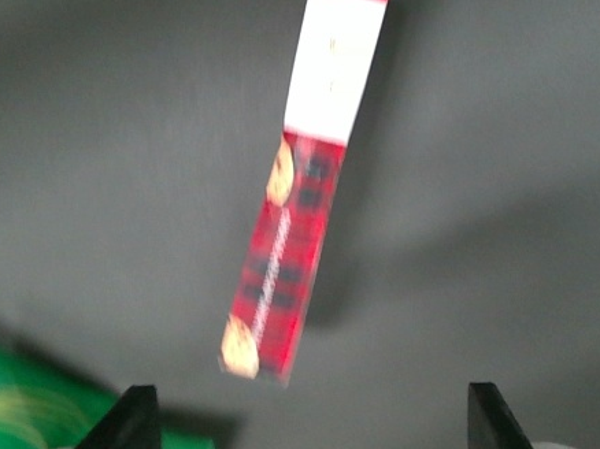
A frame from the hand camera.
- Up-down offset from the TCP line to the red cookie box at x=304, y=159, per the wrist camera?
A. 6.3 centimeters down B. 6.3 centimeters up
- B
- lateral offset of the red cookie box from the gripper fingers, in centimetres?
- 0.8 centimeters to the left
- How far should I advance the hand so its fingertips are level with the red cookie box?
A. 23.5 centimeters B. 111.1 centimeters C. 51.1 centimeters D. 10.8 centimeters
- D
